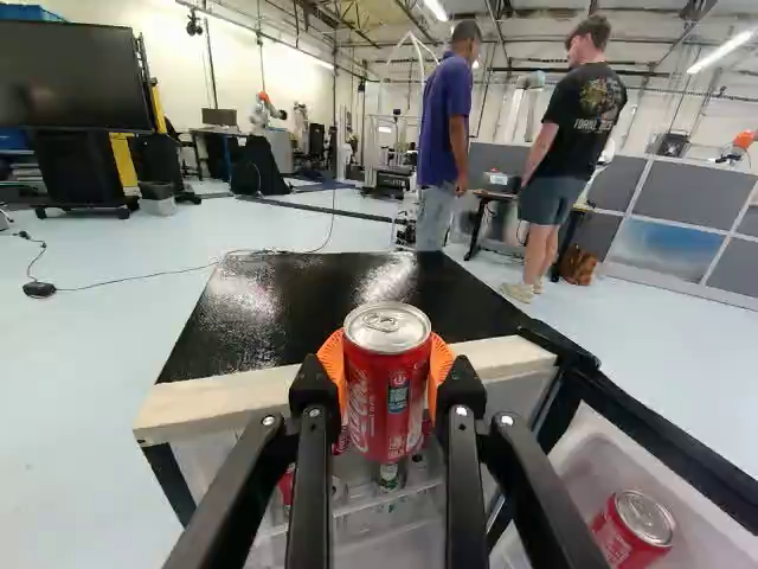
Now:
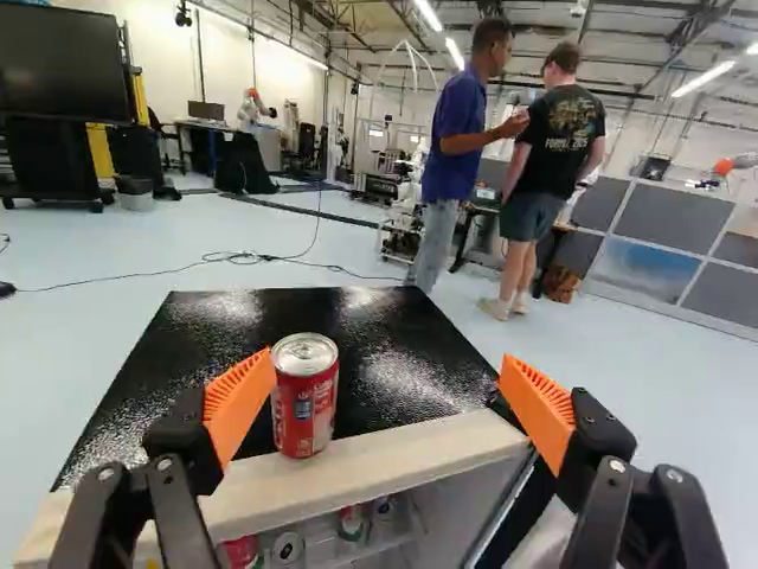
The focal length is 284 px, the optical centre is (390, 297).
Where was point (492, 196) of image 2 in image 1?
[504, 181]
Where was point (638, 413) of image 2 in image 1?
[664, 388]
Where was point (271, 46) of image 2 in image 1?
[279, 49]
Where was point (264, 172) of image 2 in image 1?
[278, 174]
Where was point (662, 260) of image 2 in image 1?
[684, 238]
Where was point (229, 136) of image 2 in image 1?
[242, 141]
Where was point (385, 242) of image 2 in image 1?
[399, 234]
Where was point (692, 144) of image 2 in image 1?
[711, 119]
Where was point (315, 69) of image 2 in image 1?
[322, 69]
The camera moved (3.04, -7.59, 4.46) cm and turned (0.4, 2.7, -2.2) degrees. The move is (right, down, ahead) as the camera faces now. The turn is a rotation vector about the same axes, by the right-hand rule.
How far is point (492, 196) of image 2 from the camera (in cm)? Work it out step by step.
Match in image 1: (504, 181)
Lens distortion: small
With the camera's turn undone = (504, 181) rotated by (-0.4, -2.7, 2.2) degrees = (493, 189)
Disparity in y = 189 - 196 = -7 px, too small to triangulate
Depth ≈ 285.8 cm
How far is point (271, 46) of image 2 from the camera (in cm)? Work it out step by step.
Match in image 1: (279, 49)
Lens distortion: small
With the camera's turn undone = (279, 49) rotated by (-0.4, -2.7, 2.2) degrees = (274, 43)
Disparity in x = 274 - 271 = 3 px, too small to triangulate
Depth ≈ 632.0 cm
